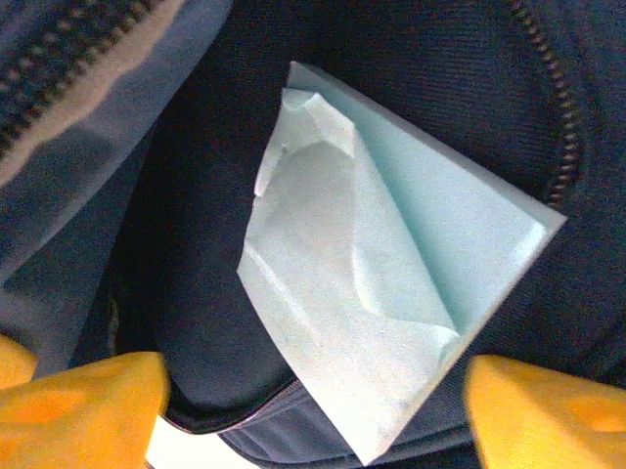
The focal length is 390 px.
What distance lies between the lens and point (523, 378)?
76mm

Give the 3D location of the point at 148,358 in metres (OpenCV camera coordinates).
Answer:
(-0.037, 0.028, 0.087)

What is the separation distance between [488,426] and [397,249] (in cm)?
4.4

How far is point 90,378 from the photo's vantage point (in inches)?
2.97

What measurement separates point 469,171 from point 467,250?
1.6 cm

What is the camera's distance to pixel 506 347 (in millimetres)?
92

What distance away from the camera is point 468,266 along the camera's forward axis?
8.1cm

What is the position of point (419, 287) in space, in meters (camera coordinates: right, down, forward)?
(0.024, 0.012, 0.085)

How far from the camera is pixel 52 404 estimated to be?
72 mm

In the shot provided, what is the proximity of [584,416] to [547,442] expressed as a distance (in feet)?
0.04

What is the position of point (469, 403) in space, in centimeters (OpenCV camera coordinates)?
(4.0, 4.3, 9.7)

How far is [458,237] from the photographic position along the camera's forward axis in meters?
0.08

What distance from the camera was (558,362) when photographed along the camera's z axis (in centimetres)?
8.7

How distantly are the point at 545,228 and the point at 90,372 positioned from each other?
0.307 ft

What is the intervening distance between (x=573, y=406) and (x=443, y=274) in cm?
3.3

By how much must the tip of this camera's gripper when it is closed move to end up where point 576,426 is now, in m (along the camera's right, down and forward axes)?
(0.041, -0.003, -0.033)

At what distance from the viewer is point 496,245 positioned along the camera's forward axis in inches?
3.01

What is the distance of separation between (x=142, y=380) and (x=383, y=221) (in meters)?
0.06

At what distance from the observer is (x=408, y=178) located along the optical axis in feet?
0.28
